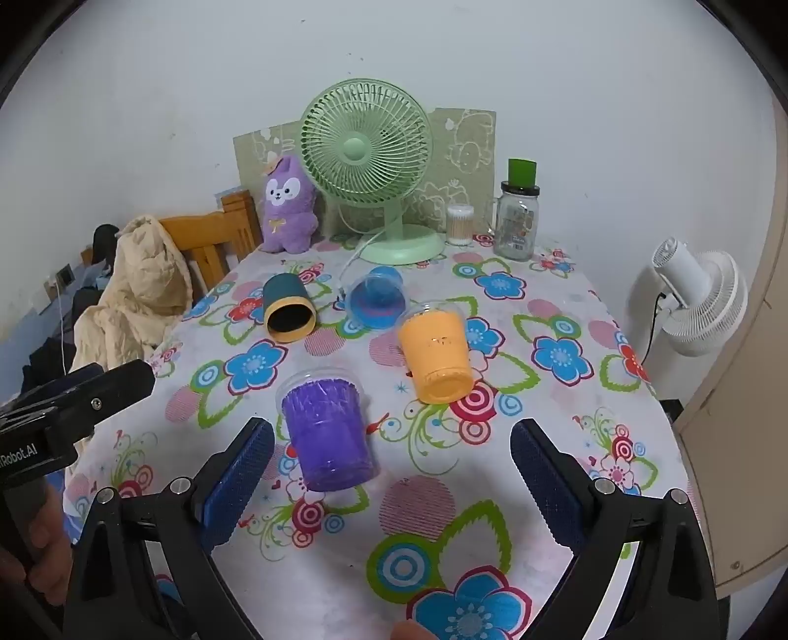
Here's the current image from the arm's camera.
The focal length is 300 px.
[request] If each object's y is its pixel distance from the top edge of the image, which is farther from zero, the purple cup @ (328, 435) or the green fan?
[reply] the purple cup
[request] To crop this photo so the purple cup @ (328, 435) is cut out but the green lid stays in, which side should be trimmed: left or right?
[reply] left
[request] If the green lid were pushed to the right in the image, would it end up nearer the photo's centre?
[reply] no
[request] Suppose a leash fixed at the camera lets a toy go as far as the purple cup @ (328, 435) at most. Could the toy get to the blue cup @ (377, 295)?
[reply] no
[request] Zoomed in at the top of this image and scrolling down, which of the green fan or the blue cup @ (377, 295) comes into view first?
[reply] the green fan
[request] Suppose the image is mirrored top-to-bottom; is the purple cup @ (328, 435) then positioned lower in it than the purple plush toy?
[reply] no
